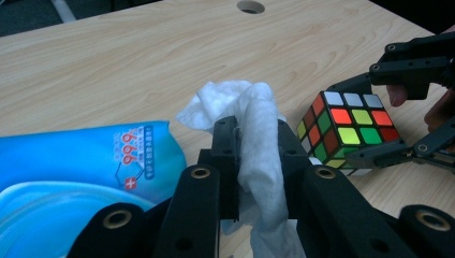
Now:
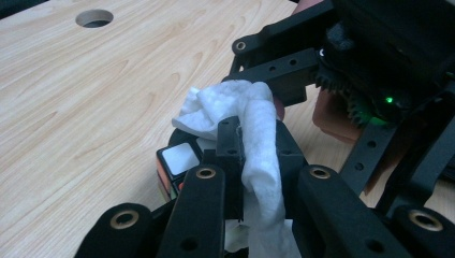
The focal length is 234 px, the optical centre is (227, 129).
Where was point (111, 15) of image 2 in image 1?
[262, 7]
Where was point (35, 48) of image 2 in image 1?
[210, 19]
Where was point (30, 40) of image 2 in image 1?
[206, 12]
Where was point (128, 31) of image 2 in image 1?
[276, 22]
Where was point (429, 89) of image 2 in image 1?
out of view
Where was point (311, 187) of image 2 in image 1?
on the gripper
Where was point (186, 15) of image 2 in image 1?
[323, 20]
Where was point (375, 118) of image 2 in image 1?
out of view
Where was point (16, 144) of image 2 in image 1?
[199, 79]
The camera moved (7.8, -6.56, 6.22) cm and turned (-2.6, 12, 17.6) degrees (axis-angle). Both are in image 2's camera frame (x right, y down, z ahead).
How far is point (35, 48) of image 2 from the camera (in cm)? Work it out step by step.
Match in image 1: (210, 19)
Lens distortion: small
Corrected for the turn = (210, 19) rotated by (2.6, -12, -17.6) degrees = (122, 18)
Parallax in x = 122 - 35 = 87 px
Pixels from centre = 122 - 227 = -105 px
Depth = (focal length * move right - pixels from centre * move ahead) / parallax = (234 * 7.8 - (-105) * 6.22) / 87 = (1825.2 - (-653.1)) / 87 = 2478.3 / 87 = 28.5 cm
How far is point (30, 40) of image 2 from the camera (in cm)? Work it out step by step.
Match in image 1: (206, 12)
Lens distortion: small
Corrected for the turn = (206, 12) rotated by (2.6, -12, -17.6) degrees = (115, 12)
Parallax in x = 115 - 30 = 85 px
Pixels from centre = 115 - 227 = -112 px
Depth = (focal length * move right - pixels from centre * move ahead) / parallax = (234 * 7.8 - (-112) * 6.22) / 85 = (1825.2 - (-696.64)) / 85 = 2521.84 / 85 = 29.7 cm
